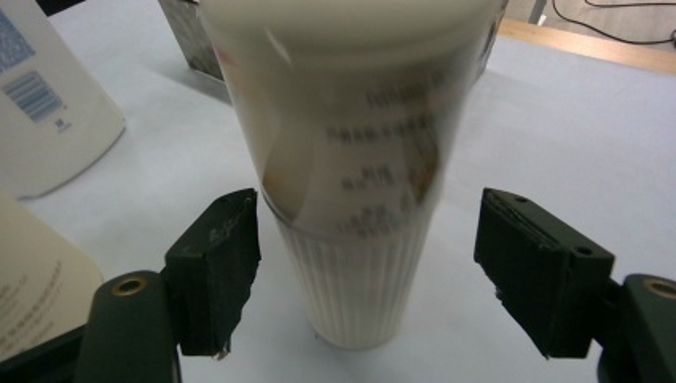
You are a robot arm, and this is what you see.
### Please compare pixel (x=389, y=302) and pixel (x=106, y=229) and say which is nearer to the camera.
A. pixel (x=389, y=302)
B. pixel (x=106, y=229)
A

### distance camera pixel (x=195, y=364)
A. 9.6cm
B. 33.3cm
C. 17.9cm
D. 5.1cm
C

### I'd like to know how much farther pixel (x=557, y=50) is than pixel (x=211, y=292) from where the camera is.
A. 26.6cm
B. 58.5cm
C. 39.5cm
A

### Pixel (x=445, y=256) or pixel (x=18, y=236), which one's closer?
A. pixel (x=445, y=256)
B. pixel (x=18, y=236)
B

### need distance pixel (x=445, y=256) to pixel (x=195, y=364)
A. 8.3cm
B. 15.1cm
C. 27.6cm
B

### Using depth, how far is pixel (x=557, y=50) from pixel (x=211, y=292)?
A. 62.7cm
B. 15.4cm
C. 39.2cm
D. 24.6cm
C

